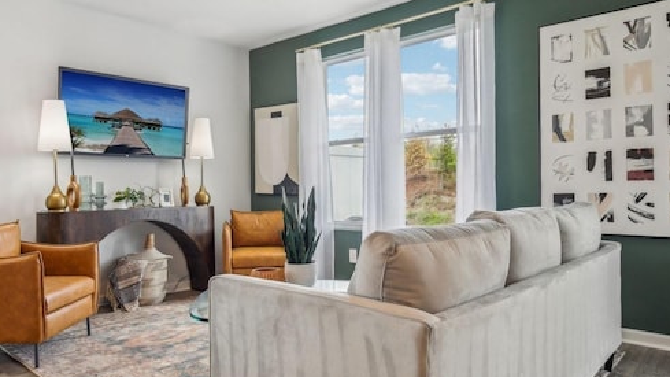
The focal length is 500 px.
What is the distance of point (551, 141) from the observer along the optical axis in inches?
136

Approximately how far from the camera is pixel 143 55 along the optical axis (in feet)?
14.9

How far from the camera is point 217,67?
522 centimetres

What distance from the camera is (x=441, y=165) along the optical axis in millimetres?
4146

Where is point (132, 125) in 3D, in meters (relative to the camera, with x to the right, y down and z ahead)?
(-1.80, -0.56, 4.35)

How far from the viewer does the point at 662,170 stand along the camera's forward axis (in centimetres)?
305

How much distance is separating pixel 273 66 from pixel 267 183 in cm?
124

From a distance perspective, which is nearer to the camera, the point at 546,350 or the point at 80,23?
the point at 546,350

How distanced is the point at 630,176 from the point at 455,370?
97.0 inches

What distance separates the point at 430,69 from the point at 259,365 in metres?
3.19

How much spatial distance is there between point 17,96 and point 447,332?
3.85 metres

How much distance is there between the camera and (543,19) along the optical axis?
351cm

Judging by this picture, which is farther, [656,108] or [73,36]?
[73,36]

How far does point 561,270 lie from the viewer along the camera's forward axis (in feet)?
6.58

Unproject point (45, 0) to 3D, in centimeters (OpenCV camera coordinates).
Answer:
(-232, -150, 389)

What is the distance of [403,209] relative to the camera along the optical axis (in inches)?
167

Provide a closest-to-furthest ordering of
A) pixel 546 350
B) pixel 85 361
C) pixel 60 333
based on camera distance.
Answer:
pixel 546 350
pixel 85 361
pixel 60 333

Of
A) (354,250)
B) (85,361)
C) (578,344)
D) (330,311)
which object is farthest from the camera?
(354,250)

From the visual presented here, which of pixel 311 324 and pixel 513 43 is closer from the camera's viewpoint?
pixel 311 324

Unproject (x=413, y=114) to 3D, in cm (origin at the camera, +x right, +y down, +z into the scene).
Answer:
(65, -62, 429)

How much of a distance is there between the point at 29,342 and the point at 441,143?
3161 mm

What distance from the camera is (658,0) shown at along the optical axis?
3064mm

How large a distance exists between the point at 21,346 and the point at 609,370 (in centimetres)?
336
